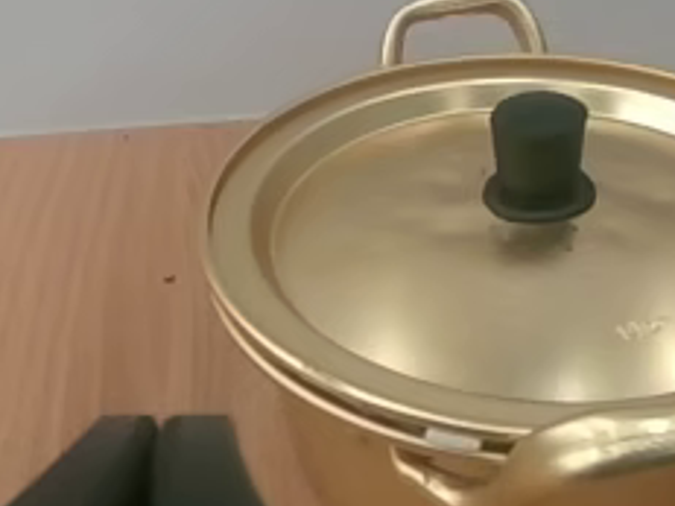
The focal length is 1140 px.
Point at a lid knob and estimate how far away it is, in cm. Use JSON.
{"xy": [539, 130], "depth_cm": 26.9}
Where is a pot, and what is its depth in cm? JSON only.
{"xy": [556, 299], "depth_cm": 25.6}
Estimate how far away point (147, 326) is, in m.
0.381
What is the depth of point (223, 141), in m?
0.488
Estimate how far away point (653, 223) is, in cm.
27.7
